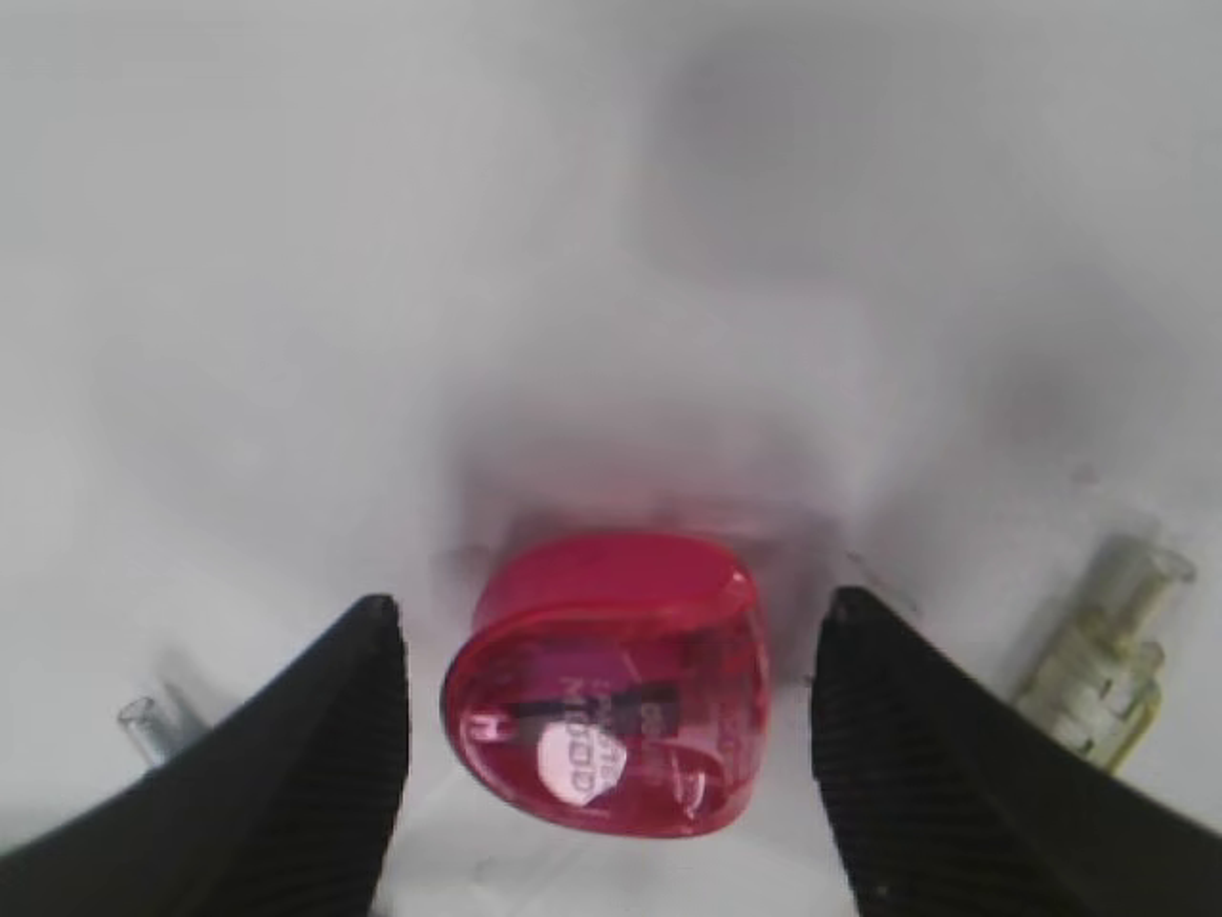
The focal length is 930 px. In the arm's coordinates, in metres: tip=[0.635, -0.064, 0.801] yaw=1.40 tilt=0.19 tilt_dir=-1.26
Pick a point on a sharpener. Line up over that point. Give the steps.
Sharpener: at (611, 690)
Where the gripper would land: (605, 620)
Error right in the picture ≈ 0.002 m
Error up in the picture ≈ -0.002 m
Picture right, in the arm's axes = (cos(yaw), sin(yaw)) = (cos(1.40), sin(1.40)) = (0.170, 0.985)
Picture up, in the arm's axes = (-sin(yaw), cos(yaw)) = (-0.985, 0.170)
Move = error right × picture right + error up × picture up = 0.002 × (0.170, 0.985) + (-0.002) × (-0.985, 0.170) = (0.002, 0.002) m
Target = tip + move = (0.635, -0.064) + (0.002, 0.002) = (0.637, -0.062) m
Length of the move = √(0.002² + 0.002²) = 0.003 m
Lined up already (within 0.02 m)? 0.003 < 0.02, so yes
